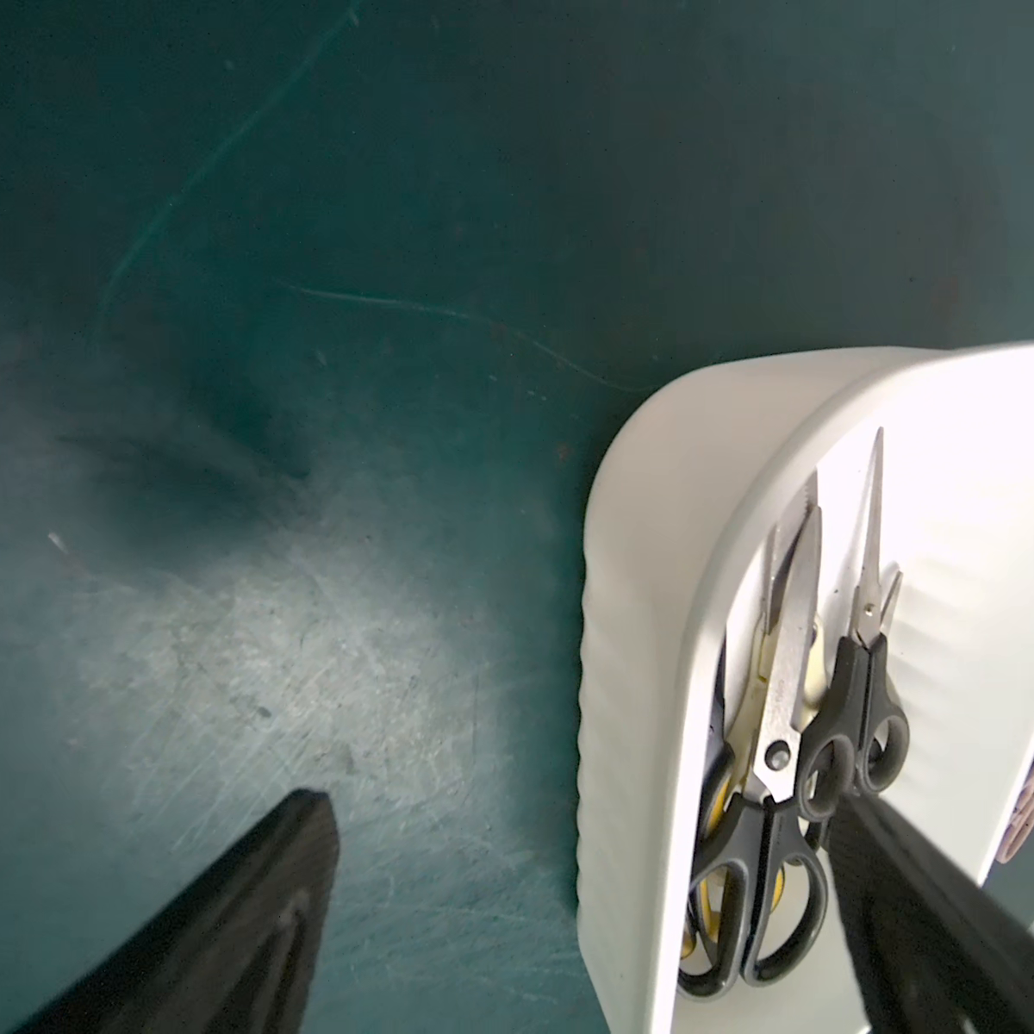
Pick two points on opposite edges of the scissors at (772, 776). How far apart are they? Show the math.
Real span ≈ 16.6 cm
Edges: (747, 981), (808, 493)
Span in pixels = √((808 - 747)² + (981 - 493)²) = 492 px
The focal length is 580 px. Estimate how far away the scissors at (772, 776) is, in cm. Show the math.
Depth = focal length · real span / span in pixels = 580 · 16.6 / 492 = 19.6 cm
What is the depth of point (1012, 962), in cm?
6.0
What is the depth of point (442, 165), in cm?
11.3
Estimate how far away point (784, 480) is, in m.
0.095
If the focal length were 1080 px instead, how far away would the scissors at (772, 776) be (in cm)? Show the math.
Depth = focal length · real span / span in pixels = 1080 · 16.6 / 492 = 36.4 cm
